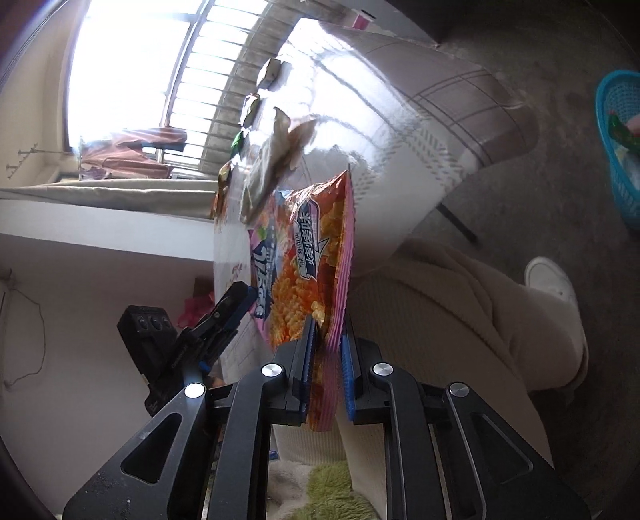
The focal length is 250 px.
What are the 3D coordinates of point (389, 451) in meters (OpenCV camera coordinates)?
(0.017, 0.049, 0.049)

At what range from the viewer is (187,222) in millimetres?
1241

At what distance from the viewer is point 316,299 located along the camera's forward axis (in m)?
0.12

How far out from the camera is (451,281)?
17.4 cm

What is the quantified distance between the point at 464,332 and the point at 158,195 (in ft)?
5.09

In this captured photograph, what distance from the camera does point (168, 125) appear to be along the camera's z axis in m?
1.62

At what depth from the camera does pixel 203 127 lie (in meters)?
1.83

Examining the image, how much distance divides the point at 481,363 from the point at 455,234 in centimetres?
50.3

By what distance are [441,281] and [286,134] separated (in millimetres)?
222

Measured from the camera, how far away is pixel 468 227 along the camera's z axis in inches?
21.32

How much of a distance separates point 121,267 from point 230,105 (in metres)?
1.64

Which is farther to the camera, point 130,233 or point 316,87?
point 130,233

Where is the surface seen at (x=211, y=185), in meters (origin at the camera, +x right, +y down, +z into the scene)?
(-0.727, -0.491, 1.389)

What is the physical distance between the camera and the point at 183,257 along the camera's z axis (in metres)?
1.11

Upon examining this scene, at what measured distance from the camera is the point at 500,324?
0.539 feet

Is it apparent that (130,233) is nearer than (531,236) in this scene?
No

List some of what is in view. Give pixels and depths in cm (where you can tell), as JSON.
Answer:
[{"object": "blue basket", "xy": [618, 148]}, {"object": "chip bag", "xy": [308, 256], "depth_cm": 12.8}]

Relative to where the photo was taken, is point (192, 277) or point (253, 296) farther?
point (192, 277)
